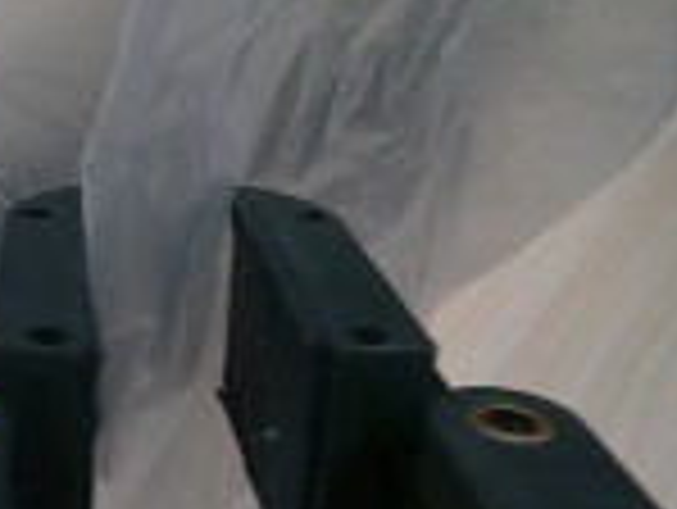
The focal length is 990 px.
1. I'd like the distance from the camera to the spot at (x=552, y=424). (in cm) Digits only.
8.0
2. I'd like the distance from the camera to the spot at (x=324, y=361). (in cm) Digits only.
8.2
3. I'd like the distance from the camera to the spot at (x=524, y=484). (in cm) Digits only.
7.2
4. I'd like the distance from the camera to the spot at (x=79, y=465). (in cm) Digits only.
8.0
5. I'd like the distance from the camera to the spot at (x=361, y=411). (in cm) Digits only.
8.3
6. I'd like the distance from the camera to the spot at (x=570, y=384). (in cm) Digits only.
28.9
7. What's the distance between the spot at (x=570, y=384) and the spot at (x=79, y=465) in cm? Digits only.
22.5
